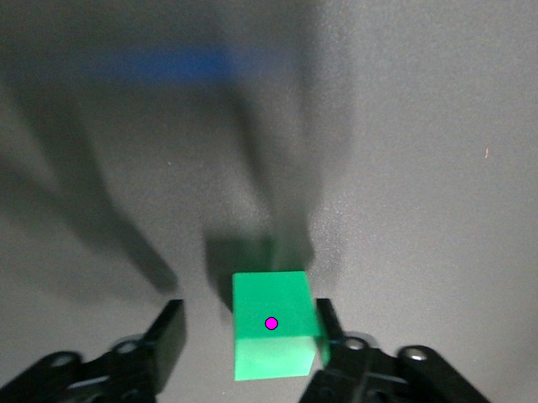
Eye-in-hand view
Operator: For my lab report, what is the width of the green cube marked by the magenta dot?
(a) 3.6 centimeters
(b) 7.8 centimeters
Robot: (a) 3.6 centimeters
